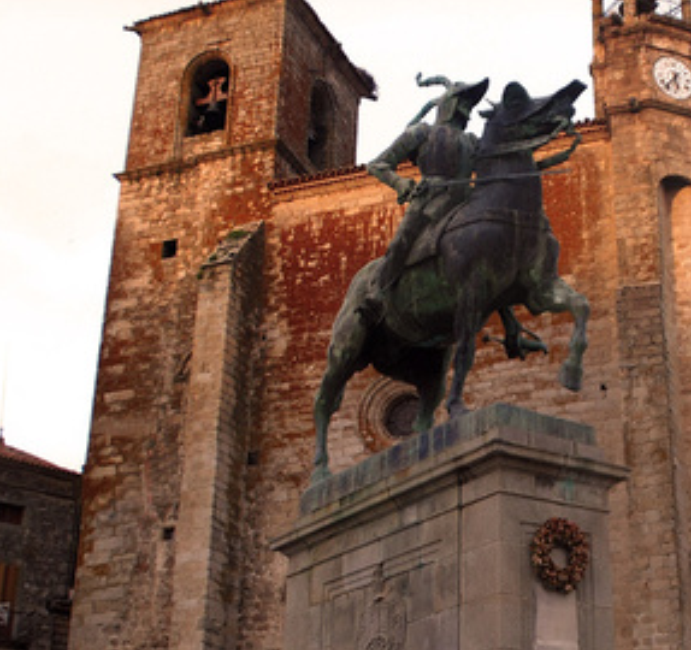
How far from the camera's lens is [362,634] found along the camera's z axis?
929 centimetres

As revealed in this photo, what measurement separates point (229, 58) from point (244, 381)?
9.19m

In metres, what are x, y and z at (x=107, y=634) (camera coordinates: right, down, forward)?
(-5.03, 6.59, 25.50)

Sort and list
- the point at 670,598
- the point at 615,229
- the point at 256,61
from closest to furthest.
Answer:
the point at 670,598 → the point at 615,229 → the point at 256,61

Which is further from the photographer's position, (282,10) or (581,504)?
(282,10)

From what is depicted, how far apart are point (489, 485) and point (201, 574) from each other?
16.9 m

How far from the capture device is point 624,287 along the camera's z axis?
24.3 metres

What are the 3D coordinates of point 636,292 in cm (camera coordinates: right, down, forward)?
(600, -69, 2415)

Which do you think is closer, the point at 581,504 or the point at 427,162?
the point at 581,504

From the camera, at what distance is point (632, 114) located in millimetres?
26022

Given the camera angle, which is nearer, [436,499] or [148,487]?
[436,499]

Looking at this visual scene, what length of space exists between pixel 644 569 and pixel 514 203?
539 inches

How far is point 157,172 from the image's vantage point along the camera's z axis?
3121 centimetres

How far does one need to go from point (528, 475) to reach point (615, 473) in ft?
2.85

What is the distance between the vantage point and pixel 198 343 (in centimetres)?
2708

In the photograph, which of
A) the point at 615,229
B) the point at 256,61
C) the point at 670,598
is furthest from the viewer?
the point at 256,61

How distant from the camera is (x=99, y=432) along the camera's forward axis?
28068 millimetres

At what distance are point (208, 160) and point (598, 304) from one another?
11231 millimetres

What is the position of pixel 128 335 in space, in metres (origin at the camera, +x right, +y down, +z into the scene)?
(-5.06, 0.32, 29.20)

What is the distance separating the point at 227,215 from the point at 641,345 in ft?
37.0

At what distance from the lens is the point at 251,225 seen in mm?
29292

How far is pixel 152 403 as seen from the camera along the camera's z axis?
92.2 ft

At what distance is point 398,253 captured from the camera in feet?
33.7
